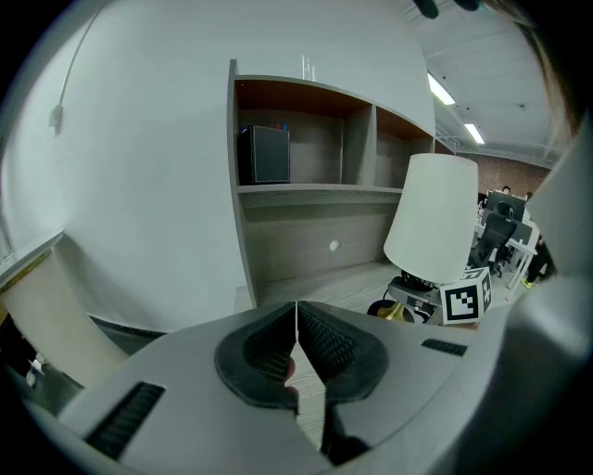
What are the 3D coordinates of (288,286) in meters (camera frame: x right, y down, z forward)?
(-0.028, 0.177, 0.479)

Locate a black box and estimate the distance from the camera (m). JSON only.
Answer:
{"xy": [267, 155], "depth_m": 0.254}

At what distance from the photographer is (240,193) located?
0.805ft

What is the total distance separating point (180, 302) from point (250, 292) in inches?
16.96

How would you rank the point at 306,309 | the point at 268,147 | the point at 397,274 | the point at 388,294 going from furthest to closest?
the point at 397,274
the point at 388,294
the point at 268,147
the point at 306,309

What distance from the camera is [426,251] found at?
0.159m

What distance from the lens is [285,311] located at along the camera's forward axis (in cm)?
9.3

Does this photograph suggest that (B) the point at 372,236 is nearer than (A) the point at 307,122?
No

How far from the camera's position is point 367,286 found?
1.526 feet

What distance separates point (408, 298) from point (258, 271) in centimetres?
42.9

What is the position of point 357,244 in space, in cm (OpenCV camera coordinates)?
(25.2, 3.3, 55.3)

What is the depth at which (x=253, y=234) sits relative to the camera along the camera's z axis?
0.414m

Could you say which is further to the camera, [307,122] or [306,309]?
[307,122]

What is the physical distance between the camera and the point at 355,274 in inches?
21.01

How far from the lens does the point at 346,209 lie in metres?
0.475

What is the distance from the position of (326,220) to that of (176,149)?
51.3 centimetres

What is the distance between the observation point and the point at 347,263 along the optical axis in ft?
1.893

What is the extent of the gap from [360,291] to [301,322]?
0.429m

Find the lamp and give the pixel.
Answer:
(434, 219)
